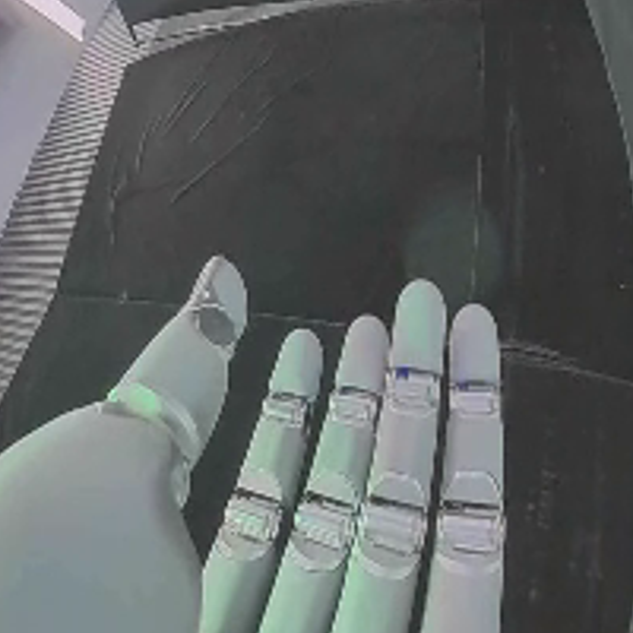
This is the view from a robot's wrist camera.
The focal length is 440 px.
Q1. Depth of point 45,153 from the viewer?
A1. 1325 mm

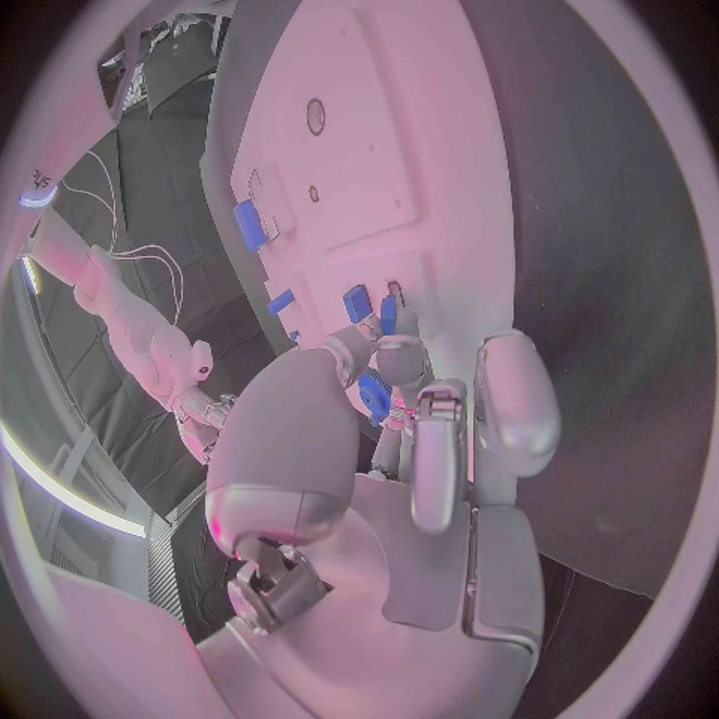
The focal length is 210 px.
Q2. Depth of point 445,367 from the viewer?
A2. 152 mm

